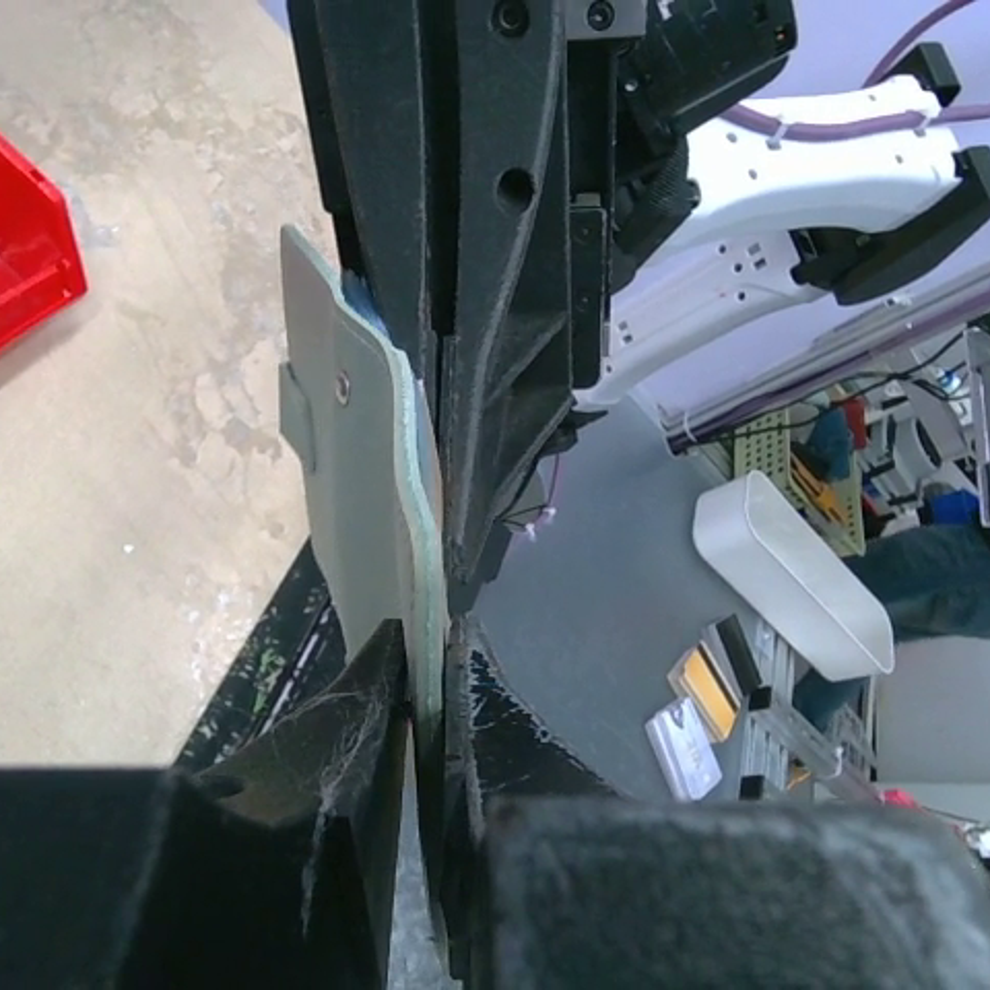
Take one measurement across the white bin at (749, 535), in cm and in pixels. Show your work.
Physical size ≈ 11.6 cm
Edges: (762, 613), (831, 551)
Size in the image = √((831 - 762)² + (613 - 551)²) = 93 px
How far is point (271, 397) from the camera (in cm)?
61.8
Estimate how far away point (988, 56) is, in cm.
66.8
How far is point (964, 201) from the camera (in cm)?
40.8
